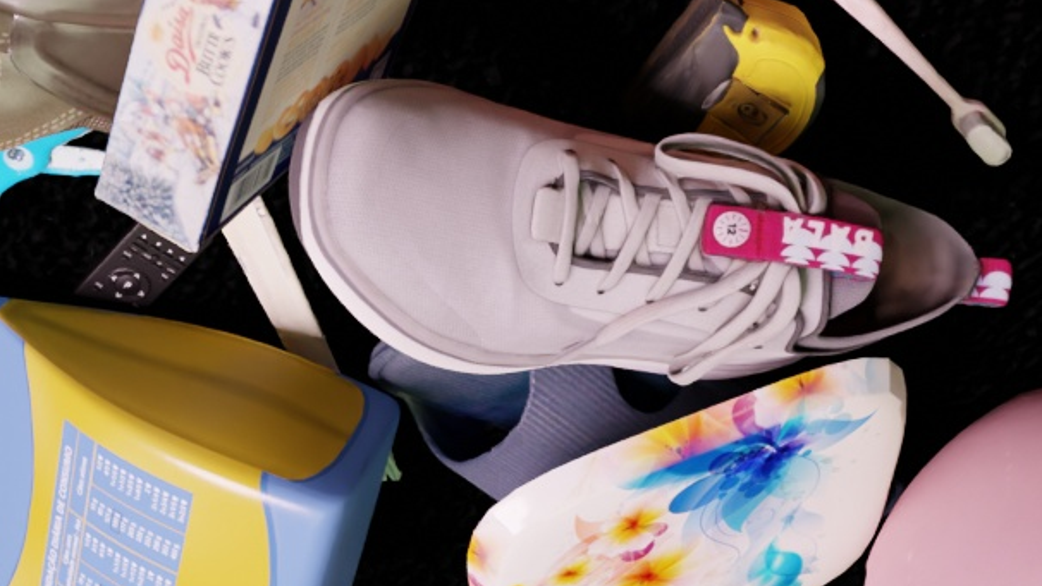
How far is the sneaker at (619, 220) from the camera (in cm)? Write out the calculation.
Opposite edges: (288, 170), (969, 297)
Actual size parallel to the image plane ≈ 23.9 cm
Size in pixels = √((969 - 288)² + (297 - 170)²) = 693 px
Focal length ≈ 1580 px
Depth = focal length × actual size / size in pixels = 1580 × 23.9 / 693 = 54.5 cm
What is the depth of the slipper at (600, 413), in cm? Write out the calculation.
Opposite edges: (373, 349), (799, 369)
Actual size parallel to the image plane ≈ 18.5 cm
Size in pixels = √((799 - 373)² + (369 - 349)²) = 426 px
Depth = focal length × actual size / size in pixels = 1580 × 18.5 / 426 = 68.6 cm
